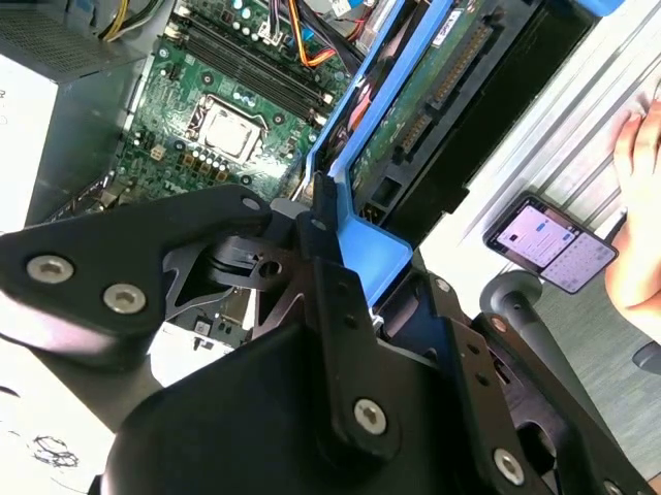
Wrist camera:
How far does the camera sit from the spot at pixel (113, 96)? 35.0 centimetres
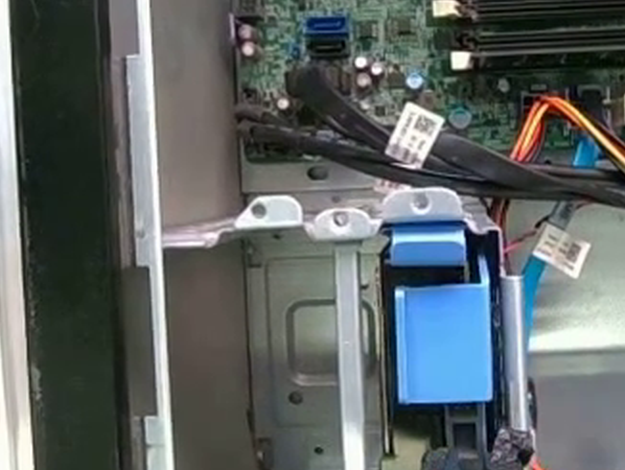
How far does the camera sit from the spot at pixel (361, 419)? 17.7 centimetres
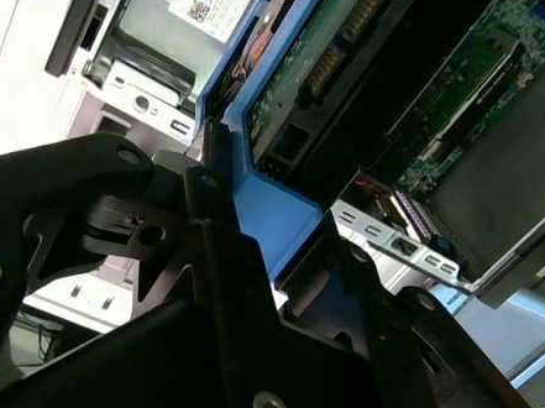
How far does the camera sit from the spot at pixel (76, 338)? 129.3 centimetres
